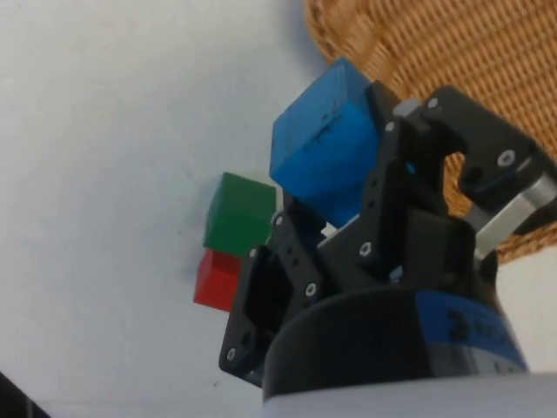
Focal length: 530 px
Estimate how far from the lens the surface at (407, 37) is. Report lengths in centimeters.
Depth: 37.9 centimeters.

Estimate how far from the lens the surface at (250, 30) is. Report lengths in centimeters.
Depth: 38.8 centimeters.

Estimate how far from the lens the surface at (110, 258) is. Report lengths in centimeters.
Depth: 52.8 centimeters.

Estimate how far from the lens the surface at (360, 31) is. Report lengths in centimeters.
Depth: 36.4 centimeters.

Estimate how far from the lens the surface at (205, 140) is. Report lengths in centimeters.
Depth: 44.5 centimeters.

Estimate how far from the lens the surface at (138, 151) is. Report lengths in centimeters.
Depth: 45.2 centimeters.

